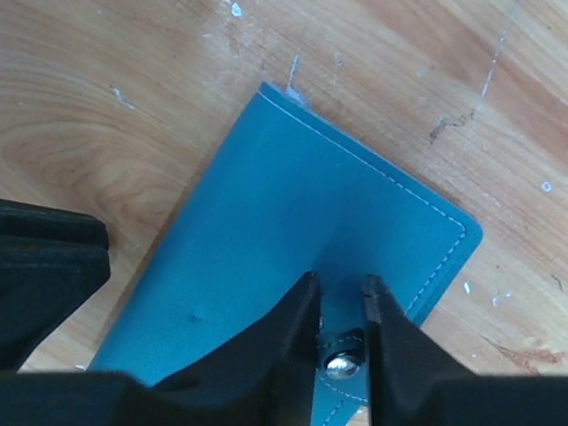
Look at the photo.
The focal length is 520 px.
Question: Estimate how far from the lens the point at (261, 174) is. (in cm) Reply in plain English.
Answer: Seen from the camera, the point at (261, 174) lies at a depth of 14.8 cm.

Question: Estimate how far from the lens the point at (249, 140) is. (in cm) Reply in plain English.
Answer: Seen from the camera, the point at (249, 140) lies at a depth of 14.8 cm.

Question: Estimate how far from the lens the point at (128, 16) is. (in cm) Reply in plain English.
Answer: Seen from the camera, the point at (128, 16) lies at a depth of 14.7 cm.

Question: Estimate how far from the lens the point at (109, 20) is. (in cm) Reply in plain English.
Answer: Seen from the camera, the point at (109, 20) lies at a depth of 14.8 cm.

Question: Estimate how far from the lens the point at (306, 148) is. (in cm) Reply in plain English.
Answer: Seen from the camera, the point at (306, 148) lies at a depth of 14.6 cm.

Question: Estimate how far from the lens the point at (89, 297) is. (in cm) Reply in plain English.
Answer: Seen from the camera, the point at (89, 297) lies at a depth of 15.5 cm.

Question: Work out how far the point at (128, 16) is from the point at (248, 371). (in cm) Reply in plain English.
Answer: The estimated distance from the point at (248, 371) to the point at (128, 16) is 10.7 cm.

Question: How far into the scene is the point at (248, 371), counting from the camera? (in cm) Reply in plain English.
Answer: The scene depth at the point at (248, 371) is 8.0 cm.

